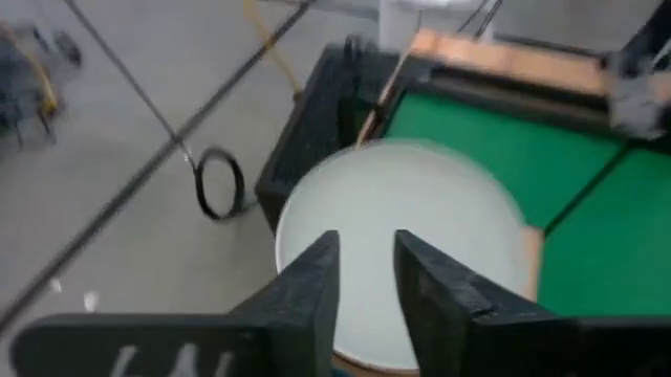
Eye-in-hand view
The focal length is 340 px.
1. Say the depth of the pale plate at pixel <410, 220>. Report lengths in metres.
~0.267 m
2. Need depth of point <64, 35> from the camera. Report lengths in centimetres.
~213.1 cm
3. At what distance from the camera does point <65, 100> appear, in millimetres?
~1815 mm
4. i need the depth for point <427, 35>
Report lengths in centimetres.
~52.0 cm
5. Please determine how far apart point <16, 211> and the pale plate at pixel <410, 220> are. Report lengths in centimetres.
~183.2 cm
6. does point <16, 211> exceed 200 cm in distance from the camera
no
